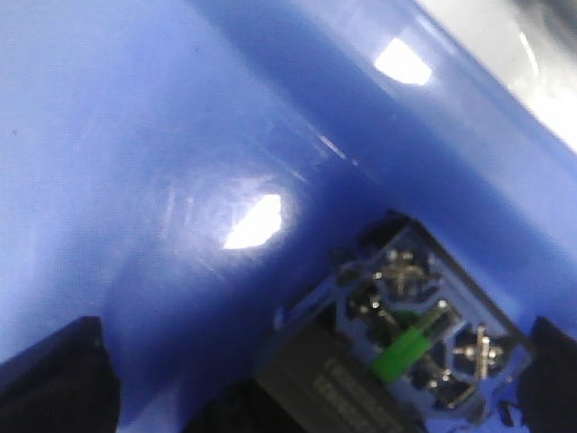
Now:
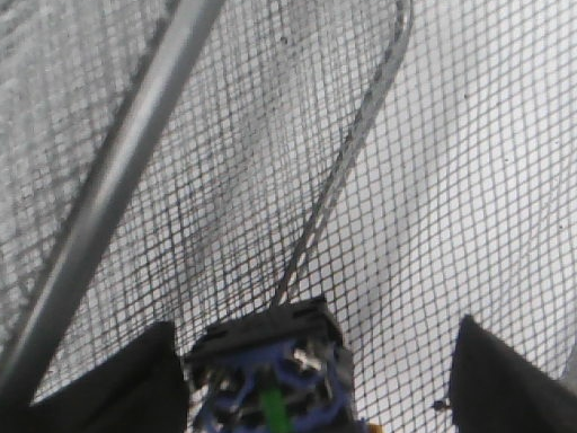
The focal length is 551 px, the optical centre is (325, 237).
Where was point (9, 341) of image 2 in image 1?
out of view
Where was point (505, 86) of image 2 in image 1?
out of view
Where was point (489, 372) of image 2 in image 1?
on the gripper
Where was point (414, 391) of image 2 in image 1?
out of view
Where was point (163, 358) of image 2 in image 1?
on the gripper
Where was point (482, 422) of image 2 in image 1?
on the gripper
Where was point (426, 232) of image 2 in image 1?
out of view
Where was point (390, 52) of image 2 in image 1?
out of view
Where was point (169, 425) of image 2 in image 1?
on the gripper
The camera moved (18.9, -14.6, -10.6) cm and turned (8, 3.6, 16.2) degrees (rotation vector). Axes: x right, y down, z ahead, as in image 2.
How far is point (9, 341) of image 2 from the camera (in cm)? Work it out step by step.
Match in image 1: out of view, so can't triangulate
Estimated depth ≈ 8.1 cm
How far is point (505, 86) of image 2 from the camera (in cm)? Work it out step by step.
Match in image 1: out of view, so can't triangulate
Estimated depth ≈ 24.8 cm
